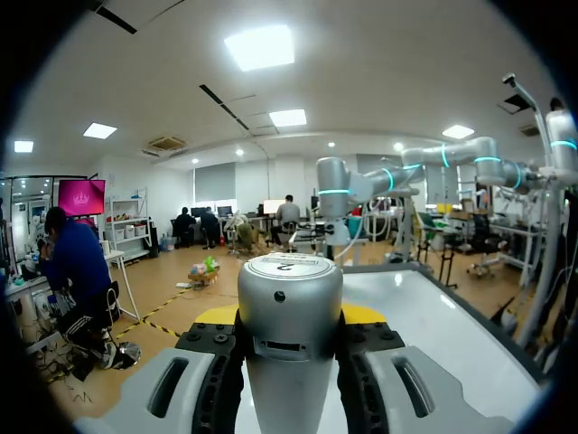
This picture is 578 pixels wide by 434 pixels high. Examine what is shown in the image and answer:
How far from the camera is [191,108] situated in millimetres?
2225

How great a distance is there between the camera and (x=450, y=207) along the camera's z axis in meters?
3.48

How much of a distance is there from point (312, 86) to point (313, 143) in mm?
2243

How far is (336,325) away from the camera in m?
0.08

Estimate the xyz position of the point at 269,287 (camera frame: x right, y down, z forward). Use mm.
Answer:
(-10, 25, 72)

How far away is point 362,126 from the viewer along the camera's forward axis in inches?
133.53

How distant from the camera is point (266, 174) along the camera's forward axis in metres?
5.16

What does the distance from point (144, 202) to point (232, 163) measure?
2.77 m

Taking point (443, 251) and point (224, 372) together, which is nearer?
point (224, 372)

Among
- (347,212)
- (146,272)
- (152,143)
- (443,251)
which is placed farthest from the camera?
(152,143)

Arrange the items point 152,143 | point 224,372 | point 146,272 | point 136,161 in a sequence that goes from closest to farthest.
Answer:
point 224,372 < point 146,272 < point 152,143 < point 136,161

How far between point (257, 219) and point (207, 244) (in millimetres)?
1722

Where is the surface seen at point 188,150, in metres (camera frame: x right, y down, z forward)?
(-2.611, -1.814, 3.975)

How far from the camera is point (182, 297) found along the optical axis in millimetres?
1982

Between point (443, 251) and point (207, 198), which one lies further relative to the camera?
point (207, 198)

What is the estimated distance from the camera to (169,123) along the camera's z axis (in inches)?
96.27

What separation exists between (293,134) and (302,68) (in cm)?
216.0

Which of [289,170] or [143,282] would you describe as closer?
[143,282]

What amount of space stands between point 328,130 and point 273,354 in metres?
4.26

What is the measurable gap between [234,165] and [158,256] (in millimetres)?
3295

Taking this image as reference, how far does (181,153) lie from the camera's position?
3970mm

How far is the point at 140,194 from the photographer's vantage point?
3.66 metres

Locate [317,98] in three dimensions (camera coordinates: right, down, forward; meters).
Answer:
(0.356, -1.885, 2.410)
